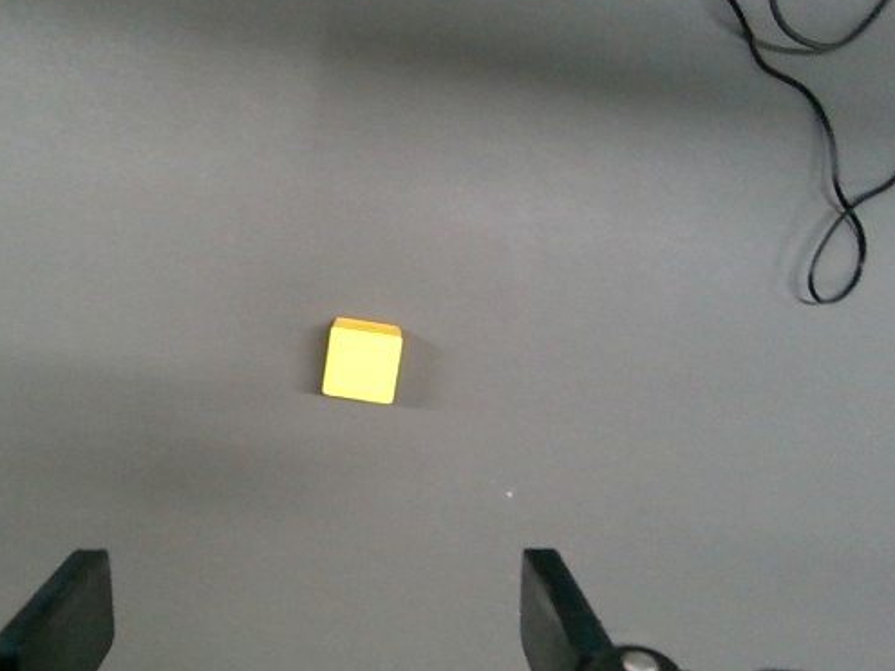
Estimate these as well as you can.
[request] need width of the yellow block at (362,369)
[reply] roughly 5.0 cm
